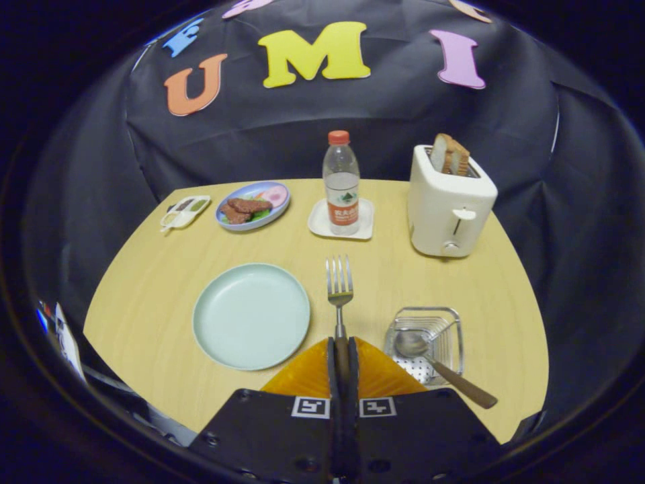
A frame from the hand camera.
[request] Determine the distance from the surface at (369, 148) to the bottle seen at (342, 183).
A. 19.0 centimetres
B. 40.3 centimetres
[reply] B.
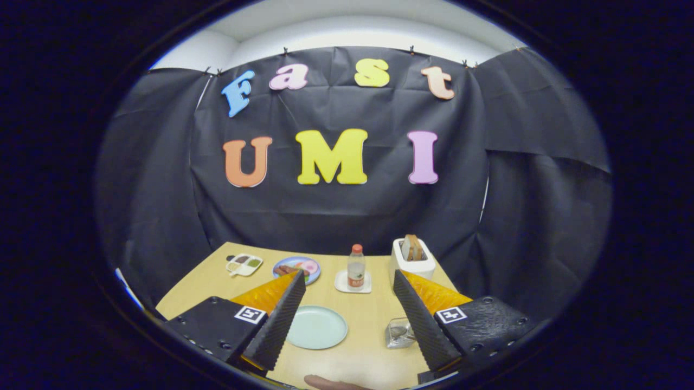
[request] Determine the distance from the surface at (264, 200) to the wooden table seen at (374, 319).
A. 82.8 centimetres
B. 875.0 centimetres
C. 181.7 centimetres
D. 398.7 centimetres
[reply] A.
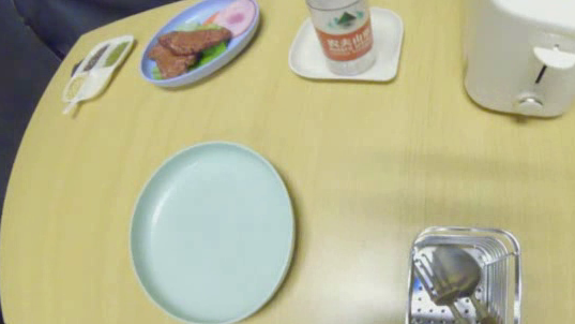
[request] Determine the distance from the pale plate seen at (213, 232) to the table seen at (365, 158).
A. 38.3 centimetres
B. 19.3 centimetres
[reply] B.
